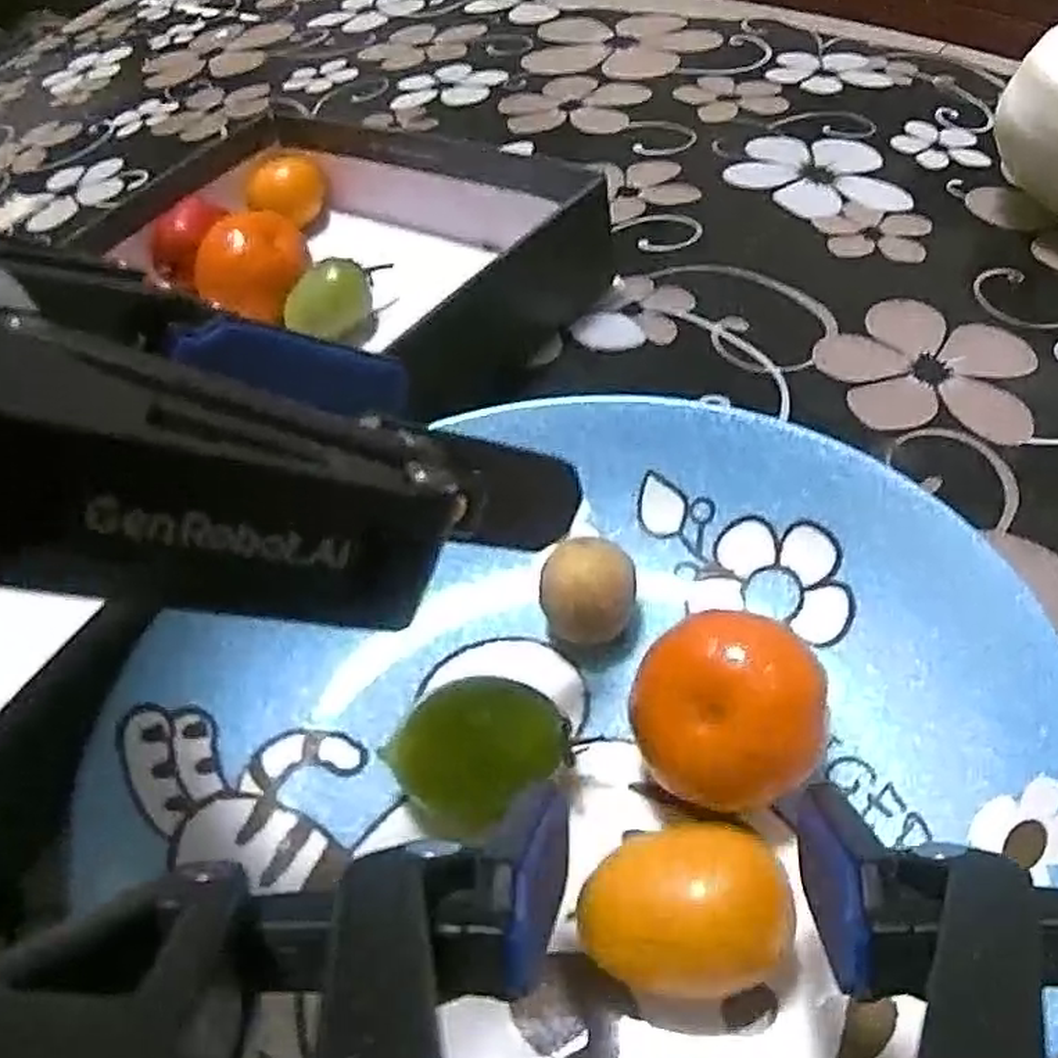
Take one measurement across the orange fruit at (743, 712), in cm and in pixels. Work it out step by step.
Actual size ≈ 3.7 cm
Edges: (630, 712), (825, 712)
Apparent size = 825 - 630 = 195 px
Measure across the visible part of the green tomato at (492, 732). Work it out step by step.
Actual size ≈ 3.4 cm
Edges: (411, 801), (540, 693)
Apparent size = √((540 - 411)² + (801 - 693)²) = 168 px
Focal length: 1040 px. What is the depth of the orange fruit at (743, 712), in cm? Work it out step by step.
Depth = focal length · actual size / apparent size = 1040 · 3.7 / 195 = 19.7 cm
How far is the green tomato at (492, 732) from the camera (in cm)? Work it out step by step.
Depth = focal length · actual size / apparent size = 1040 · 3.4 / 168 = 21.0 cm
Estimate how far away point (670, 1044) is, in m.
0.177
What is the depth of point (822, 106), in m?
0.442
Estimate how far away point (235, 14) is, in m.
0.601
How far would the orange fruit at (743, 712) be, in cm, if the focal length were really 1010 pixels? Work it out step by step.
Depth = focal length · actual size / apparent size = 1010 · 3.7 / 195 = 19.2 cm
